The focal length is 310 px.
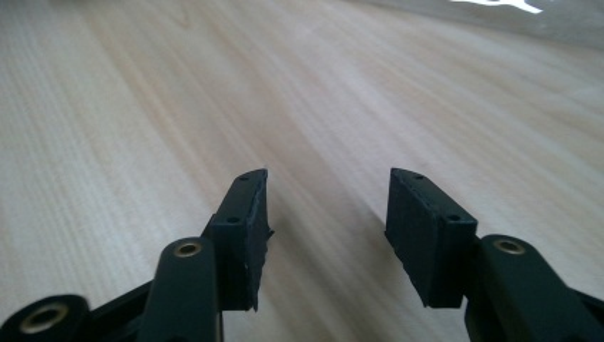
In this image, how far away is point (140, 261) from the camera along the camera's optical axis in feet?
0.341

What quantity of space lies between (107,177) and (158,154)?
21mm

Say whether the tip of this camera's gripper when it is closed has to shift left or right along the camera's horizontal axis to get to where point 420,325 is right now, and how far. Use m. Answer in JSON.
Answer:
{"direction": "right", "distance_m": 0.028}

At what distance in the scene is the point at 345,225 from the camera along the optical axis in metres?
0.111

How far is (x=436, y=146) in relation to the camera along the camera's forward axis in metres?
0.129

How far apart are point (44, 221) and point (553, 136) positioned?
0.204 metres

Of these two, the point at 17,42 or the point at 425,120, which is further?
the point at 17,42

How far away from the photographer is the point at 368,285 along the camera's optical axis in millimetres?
101

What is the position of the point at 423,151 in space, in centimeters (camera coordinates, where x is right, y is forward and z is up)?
(5.0, 12.7, 0.8)

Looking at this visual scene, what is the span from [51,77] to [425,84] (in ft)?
0.586

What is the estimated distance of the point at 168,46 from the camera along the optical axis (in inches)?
6.27

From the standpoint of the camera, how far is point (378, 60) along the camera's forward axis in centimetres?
15.5

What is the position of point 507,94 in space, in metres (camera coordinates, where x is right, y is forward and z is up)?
(0.097, 0.144, 0.036)

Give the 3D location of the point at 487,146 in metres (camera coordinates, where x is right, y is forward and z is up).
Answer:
(0.078, 0.129, 0.010)

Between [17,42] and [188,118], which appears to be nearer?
[188,118]

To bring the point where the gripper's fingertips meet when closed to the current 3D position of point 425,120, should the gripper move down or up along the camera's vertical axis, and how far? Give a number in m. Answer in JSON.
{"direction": "up", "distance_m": 0.029}

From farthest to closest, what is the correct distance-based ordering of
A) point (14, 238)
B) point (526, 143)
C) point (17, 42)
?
point (17, 42)
point (526, 143)
point (14, 238)

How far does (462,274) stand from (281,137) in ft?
0.278

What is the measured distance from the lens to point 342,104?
0.459ft

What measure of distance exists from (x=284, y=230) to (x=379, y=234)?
0.111 ft

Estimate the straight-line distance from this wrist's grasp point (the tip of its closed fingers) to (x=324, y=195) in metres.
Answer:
0.005

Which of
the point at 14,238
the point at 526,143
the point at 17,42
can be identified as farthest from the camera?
the point at 17,42

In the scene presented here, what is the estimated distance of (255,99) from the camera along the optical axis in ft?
0.463

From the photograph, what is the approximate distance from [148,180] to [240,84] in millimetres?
59

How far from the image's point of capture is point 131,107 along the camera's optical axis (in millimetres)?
138

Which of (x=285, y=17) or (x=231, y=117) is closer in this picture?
(x=231, y=117)

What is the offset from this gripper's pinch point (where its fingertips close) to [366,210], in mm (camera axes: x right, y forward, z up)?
(15, 2, -8)
